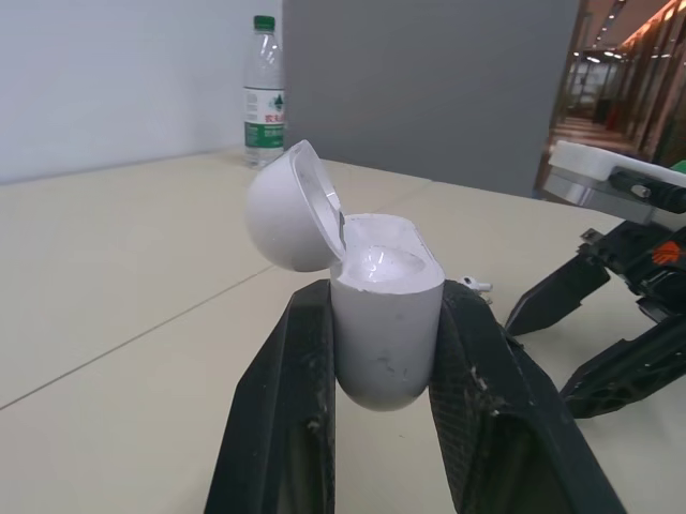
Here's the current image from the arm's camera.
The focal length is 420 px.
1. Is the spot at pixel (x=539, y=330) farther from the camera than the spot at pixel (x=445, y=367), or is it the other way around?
The spot at pixel (x=539, y=330).
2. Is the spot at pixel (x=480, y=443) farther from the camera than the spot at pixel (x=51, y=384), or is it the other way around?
The spot at pixel (x=51, y=384).
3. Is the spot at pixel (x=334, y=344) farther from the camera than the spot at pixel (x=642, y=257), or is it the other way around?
The spot at pixel (x=642, y=257).
